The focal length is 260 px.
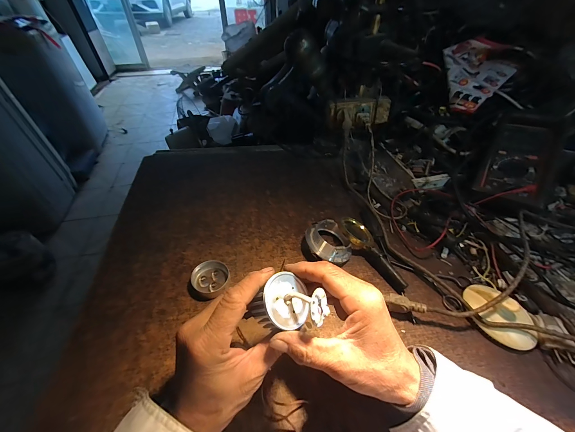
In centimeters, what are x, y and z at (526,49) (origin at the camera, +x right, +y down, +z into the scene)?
(64.0, -44.5, 68.9)

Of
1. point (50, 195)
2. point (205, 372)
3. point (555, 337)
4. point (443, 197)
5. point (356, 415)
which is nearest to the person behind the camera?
point (205, 372)

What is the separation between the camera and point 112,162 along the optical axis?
1.889 metres

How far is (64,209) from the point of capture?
149.3cm

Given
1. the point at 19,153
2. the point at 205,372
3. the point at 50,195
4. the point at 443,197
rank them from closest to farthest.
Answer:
1. the point at 205,372
2. the point at 443,197
3. the point at 19,153
4. the point at 50,195

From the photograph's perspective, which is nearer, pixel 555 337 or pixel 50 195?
pixel 555 337

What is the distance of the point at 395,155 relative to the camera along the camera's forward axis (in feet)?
1.951

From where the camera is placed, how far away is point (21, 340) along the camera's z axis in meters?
0.938

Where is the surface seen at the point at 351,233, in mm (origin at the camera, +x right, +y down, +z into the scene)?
(106, 29, 426)

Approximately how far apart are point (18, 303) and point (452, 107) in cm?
157.7

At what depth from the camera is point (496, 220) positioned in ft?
1.552

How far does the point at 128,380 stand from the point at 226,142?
178.1cm

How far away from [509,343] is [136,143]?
248.2 cm

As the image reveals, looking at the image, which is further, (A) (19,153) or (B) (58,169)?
(B) (58,169)

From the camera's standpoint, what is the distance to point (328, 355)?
0.211m

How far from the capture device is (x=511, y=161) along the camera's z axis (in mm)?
499

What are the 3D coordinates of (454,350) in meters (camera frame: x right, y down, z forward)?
(0.221, 0.178, 0.342)

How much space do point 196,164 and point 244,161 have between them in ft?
0.364

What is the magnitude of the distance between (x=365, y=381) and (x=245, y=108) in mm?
2021

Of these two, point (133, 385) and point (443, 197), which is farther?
point (443, 197)

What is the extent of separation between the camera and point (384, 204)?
53.7 centimetres

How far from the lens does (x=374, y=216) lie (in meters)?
0.475

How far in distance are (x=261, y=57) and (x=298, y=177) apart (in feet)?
4.601
